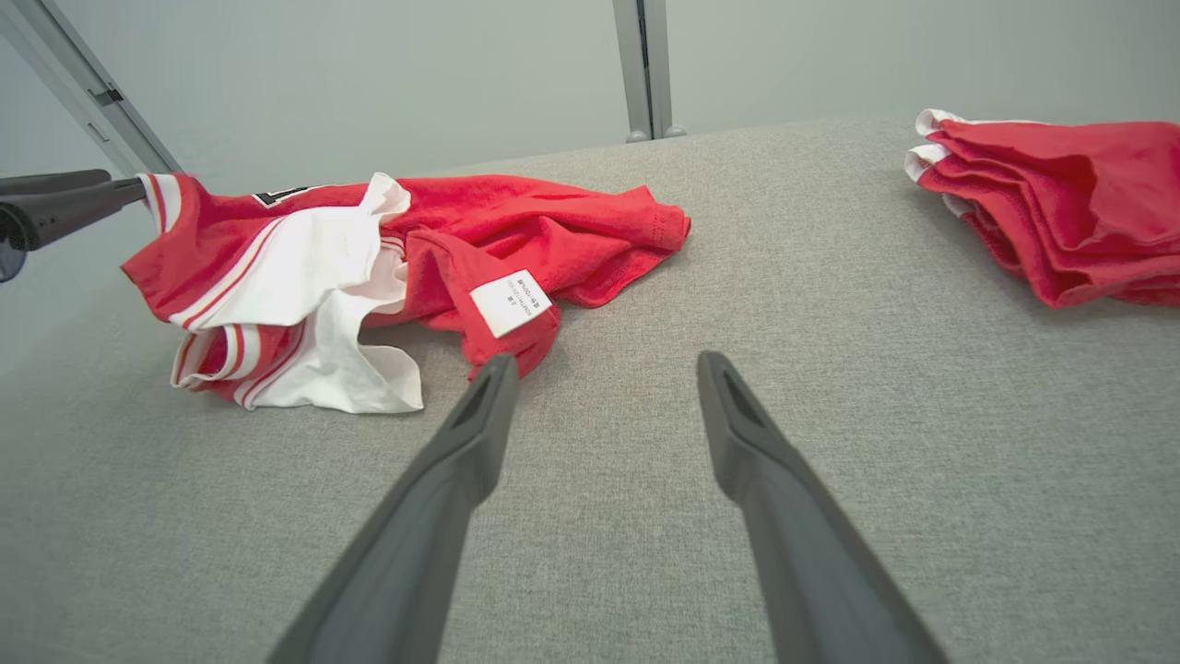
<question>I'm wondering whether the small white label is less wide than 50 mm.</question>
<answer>yes</answer>
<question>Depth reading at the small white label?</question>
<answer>223 mm</answer>
